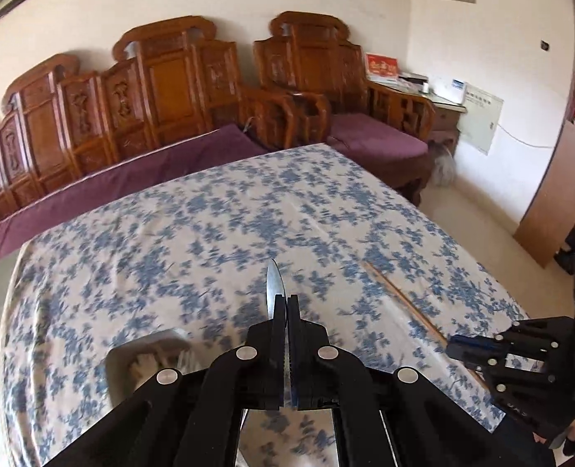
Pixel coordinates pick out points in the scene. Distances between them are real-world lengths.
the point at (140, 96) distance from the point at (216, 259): 103.7 cm
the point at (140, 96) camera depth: 92.7 cm
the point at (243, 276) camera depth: 39.0 cm
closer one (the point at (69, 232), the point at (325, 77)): the point at (69, 232)
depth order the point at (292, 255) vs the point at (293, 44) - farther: the point at (293, 44)
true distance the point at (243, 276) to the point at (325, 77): 136.2 cm
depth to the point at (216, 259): 41.6 cm
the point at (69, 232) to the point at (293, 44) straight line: 135.0 cm
